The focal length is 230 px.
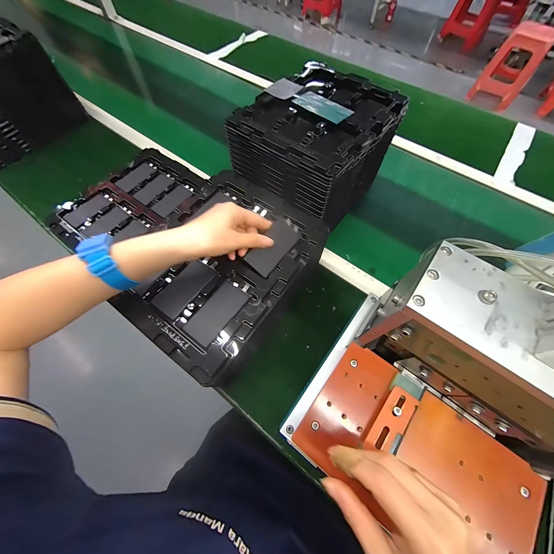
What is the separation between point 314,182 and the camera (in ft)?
1.201

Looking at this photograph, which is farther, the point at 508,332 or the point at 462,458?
the point at 462,458

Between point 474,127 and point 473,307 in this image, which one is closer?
point 473,307

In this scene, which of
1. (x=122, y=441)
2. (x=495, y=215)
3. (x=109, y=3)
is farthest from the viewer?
(x=109, y=3)

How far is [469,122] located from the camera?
724 mm

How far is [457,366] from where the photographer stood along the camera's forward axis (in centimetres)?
20.6

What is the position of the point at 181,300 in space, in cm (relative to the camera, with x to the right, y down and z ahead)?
(-12.6, 3.2, 30.9)

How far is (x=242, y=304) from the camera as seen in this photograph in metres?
0.307

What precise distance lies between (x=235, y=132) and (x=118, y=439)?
63.3 centimetres

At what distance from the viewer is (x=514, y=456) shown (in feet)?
0.800

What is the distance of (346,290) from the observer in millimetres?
457

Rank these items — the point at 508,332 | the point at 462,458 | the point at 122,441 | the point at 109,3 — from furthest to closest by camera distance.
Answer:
the point at 109,3 > the point at 122,441 > the point at 462,458 > the point at 508,332

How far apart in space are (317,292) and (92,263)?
34.6 cm

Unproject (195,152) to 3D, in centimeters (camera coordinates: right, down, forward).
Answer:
(-62.7, -96.0, 180.0)

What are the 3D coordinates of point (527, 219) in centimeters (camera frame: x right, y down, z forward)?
(55.1, -12.6, 51.4)

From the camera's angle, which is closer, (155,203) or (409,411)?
(409,411)

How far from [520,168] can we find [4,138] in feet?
4.347

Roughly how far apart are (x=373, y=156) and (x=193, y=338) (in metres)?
0.476

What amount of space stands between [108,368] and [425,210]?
0.775 meters

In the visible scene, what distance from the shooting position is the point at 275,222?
341 mm

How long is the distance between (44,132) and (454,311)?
950mm

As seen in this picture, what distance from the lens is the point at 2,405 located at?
18.7 cm

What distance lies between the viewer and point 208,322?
29.3 cm
